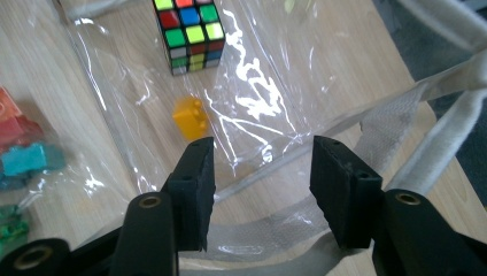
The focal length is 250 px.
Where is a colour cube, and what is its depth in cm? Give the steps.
Position in the image: (188, 18)
Edges: (163, 38), (221, 24)
Size in the image = sqrt((221 - 163)^2 + (38 - 24)^2) = 60 px
Physical size: about 5.5 cm
Distance from the camera = focal length * physical size / size in the image = 250 * 5.5 / 60 = 22.9 cm
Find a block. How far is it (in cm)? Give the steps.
Position in the image: (190, 117)
Edges: (176, 124), (205, 112)
Size in the image = sqrt((205 - 176)^2 + (124 - 112)^2) = 31 px
Physical size: about 3.1 cm
Distance from the camera = focal length * physical size / size in the image = 250 * 3.1 / 31 = 25.0 cm
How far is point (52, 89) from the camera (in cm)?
25.0
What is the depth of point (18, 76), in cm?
24.6
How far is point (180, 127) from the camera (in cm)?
24.8
